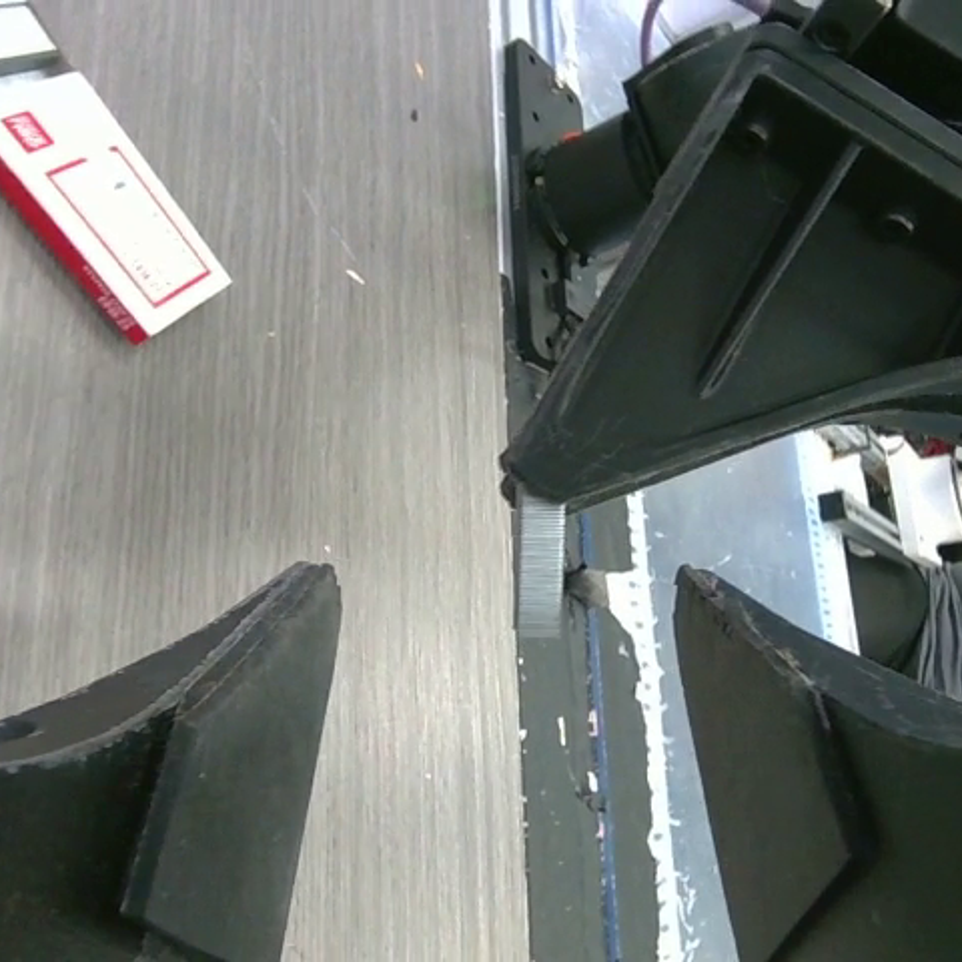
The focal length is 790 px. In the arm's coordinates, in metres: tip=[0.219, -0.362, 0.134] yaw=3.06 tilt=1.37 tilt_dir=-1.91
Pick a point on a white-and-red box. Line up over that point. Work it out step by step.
White-and-red box: at (27, 115)
Going straight down, the gripper lands at: (503, 581)
Offset right in the image ≈ -0.070 m
Offset up in the image ≈ 0.129 m
Image right, in the arm's axes = (cos(yaw), sin(yaw)) = (cos(3.06), sin(3.06)) = (-0.997, 0.082)
Image up, in the arm's axes = (-sin(yaw), cos(yaw)) = (-0.082, -0.997)
Move = offset right × image right + offset up × image up = -0.070 × (-0.997, 0.082) + 0.129 × (-0.082, -0.997) = (0.059, -0.134) m
Target = tip + move = (0.219, -0.362) + (0.059, -0.134) = (0.278, -0.496) m
Distance to move = √(0.059² + (-0.134)²) = 0.146 m
Lined up to begin with (within 0.02 m)? 0.146 ≥ 0.02, so no
